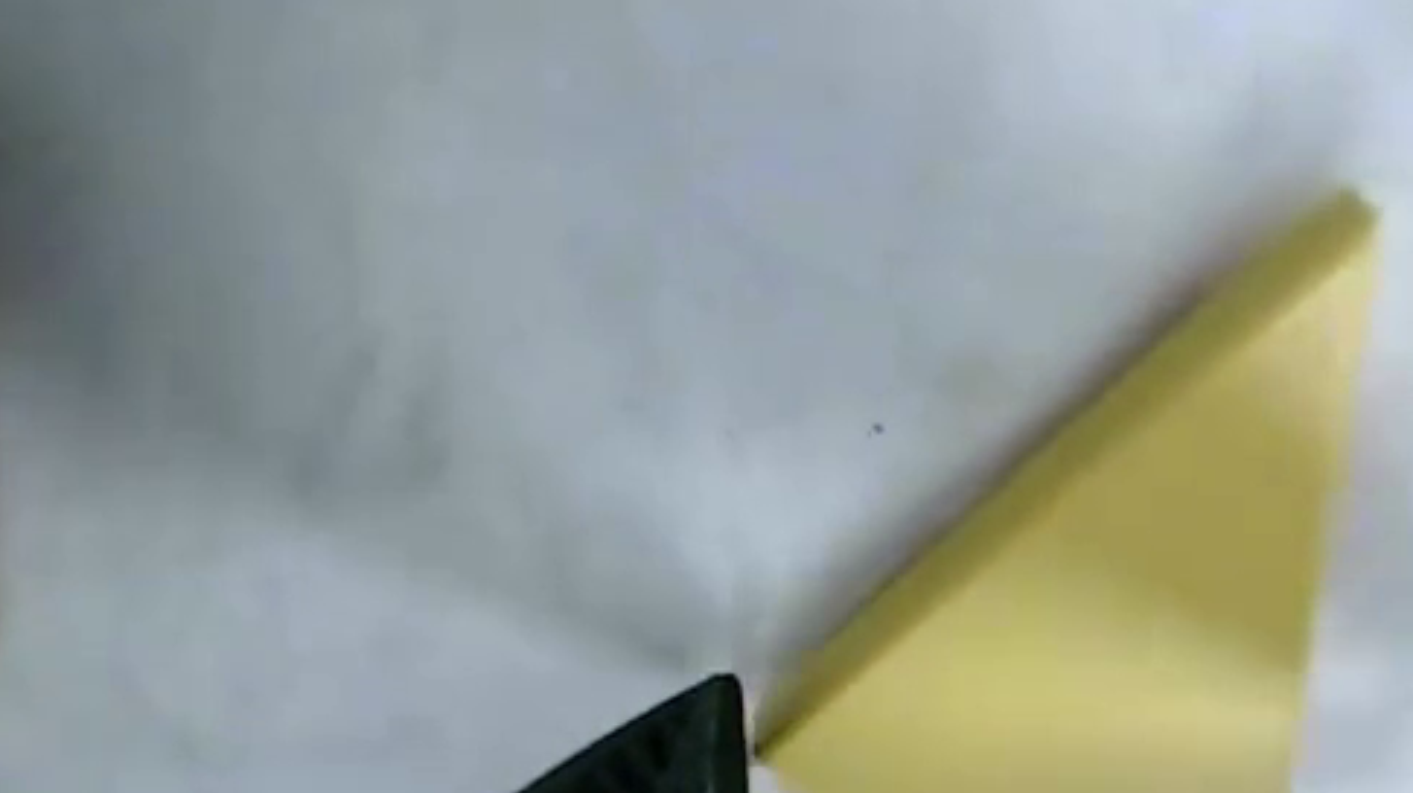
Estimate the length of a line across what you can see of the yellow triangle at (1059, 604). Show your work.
True span ≈ 3.8 cm
Edges: (893, 575), (1312, 649)
Span in pixels = √((1312 - 893)² + (649 - 575)²) = 425 px
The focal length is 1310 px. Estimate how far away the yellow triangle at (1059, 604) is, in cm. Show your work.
Depth = focal length · true span / span in pixels = 1310 · 3.8 / 425 = 11.7 cm
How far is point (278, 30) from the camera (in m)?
0.094
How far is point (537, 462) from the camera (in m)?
0.112
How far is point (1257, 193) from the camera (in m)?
0.097
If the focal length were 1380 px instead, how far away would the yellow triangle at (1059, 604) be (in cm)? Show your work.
Depth = focal length · true span / span in pixels = 1380 · 3.8 / 425 = 12.3 cm
